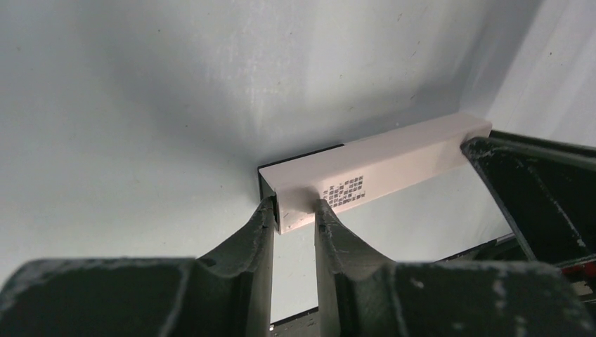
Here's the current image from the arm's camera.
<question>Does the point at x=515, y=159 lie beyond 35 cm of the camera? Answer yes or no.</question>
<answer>No</answer>
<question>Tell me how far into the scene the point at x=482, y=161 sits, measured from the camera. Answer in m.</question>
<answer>Approximately 0.181 m</answer>
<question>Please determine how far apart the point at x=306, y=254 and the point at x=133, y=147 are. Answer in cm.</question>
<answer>Approximately 13.0 cm</answer>
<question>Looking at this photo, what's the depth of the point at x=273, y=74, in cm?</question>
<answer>Approximately 12.9 cm</answer>
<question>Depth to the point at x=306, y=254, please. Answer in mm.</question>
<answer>Approximately 205 mm</answer>
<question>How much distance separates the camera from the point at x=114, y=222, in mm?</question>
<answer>Approximately 128 mm</answer>
